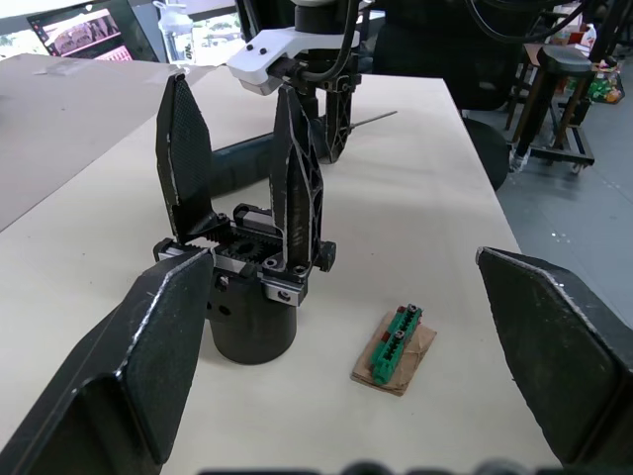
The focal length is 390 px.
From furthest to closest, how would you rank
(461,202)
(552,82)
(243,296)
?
1. (552,82)
2. (461,202)
3. (243,296)

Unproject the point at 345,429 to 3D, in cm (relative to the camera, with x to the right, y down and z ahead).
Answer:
(1.4, 9.0, 17.9)

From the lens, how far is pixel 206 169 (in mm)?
183

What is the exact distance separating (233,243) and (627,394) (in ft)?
0.54

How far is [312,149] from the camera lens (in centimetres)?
15.6

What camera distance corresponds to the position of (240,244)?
7.60 inches

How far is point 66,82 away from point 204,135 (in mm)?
586

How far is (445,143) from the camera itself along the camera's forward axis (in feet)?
1.46

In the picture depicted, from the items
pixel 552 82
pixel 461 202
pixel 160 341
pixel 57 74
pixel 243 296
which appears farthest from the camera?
pixel 552 82

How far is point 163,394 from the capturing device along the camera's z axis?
6.9cm

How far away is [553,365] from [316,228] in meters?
0.11

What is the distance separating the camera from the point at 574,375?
6.6 cm

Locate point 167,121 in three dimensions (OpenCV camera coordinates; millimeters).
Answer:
(-59, -46, 154)

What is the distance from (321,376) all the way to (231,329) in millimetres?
54

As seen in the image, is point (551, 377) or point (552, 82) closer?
point (551, 377)

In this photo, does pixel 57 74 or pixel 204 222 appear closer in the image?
pixel 204 222

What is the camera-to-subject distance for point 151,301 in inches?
2.71

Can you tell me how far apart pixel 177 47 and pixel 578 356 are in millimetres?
1304

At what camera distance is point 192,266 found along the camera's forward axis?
0.280 ft

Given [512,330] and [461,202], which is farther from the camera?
[461,202]

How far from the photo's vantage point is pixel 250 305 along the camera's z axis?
171mm

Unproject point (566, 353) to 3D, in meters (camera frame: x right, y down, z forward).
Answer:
(0.044, 0.021, 0.068)

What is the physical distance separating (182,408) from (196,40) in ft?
4.28
